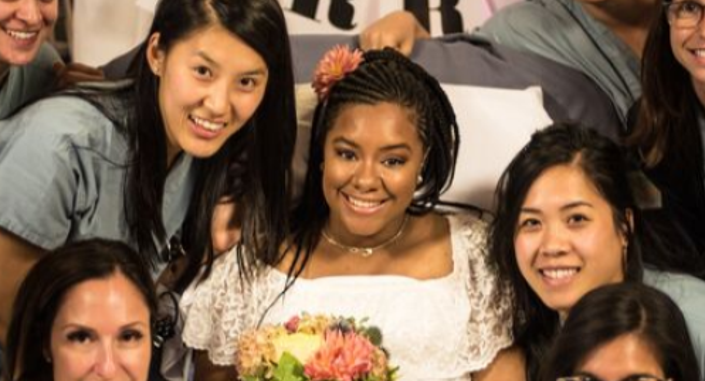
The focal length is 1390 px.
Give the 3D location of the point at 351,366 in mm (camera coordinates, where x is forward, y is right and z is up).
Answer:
(2453, -2, -310)

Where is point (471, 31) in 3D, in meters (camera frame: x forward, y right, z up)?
(3.68, 0.32, 0.42)

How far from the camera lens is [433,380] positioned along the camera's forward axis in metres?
2.82

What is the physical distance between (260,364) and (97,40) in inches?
67.8

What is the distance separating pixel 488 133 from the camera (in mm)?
3245

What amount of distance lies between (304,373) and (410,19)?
3.99 feet

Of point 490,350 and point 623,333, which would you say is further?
point 490,350

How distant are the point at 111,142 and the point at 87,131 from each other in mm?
56

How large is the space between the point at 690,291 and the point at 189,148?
1.00 meters

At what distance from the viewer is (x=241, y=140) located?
2.82 metres

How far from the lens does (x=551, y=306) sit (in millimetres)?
2719

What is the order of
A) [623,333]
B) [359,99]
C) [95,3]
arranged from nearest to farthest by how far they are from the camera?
[623,333] < [359,99] < [95,3]

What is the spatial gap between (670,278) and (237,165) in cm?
90

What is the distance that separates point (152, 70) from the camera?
8.89 feet

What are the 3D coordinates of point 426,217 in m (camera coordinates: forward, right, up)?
(2.95, 0.16, -0.06)

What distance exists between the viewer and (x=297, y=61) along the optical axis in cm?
340

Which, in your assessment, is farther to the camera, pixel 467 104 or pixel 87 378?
pixel 467 104

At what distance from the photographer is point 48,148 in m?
2.62

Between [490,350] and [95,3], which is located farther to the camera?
[95,3]

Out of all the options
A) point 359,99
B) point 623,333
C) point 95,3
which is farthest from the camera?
point 95,3

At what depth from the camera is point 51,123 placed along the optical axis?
8.66 feet

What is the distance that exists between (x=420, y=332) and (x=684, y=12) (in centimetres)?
87

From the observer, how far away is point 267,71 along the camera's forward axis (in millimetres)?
2698
